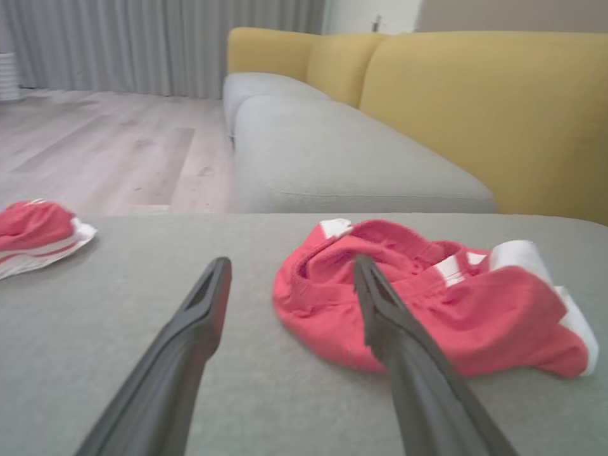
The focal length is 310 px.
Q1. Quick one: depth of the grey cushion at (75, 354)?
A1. About 19.5 centimeters from the camera.

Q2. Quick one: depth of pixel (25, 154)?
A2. About 145.7 centimeters from the camera.

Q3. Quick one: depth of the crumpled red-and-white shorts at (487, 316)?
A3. About 20.0 centimeters from the camera.

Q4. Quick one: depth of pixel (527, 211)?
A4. About 71.8 centimeters from the camera.

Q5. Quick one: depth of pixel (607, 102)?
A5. About 58.4 centimeters from the camera.

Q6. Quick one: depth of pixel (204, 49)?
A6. About 314.3 centimeters from the camera.

